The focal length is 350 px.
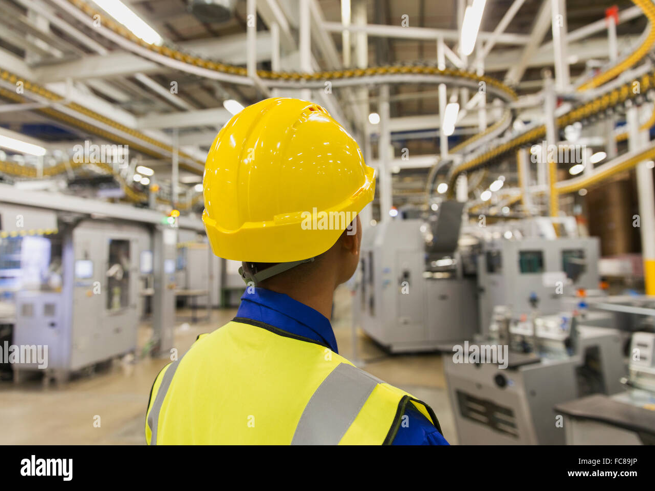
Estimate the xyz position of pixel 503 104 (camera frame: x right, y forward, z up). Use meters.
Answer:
(3.00, 6.00, 2.42)

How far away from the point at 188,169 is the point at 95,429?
19.1 ft

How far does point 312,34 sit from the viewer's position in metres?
5.57

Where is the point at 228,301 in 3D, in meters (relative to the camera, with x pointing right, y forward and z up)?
(-3.34, 11.89, -1.88)

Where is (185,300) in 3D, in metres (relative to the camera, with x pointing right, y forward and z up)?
(-4.86, 12.10, -1.89)

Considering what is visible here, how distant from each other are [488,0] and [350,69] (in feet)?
14.7

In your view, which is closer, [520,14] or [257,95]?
[257,95]

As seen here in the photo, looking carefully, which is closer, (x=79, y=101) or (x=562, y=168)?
(x=79, y=101)

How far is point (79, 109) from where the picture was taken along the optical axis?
505 centimetres

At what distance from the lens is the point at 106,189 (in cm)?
508

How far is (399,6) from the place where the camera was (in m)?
6.81

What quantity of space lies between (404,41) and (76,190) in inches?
282

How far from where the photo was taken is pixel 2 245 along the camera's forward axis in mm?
7765

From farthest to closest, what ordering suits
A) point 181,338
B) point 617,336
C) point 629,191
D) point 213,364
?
point 629,191, point 181,338, point 617,336, point 213,364

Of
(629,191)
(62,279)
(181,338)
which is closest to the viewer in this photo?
(62,279)

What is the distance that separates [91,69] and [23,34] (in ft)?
6.68

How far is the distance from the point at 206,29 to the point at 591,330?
747 centimetres

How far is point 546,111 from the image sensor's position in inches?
181

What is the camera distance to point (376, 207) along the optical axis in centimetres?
2060

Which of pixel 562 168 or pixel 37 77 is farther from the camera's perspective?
pixel 562 168

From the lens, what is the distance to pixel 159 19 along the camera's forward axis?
590 cm

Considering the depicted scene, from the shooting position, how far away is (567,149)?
293 inches

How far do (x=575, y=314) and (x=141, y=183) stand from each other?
6.44 meters
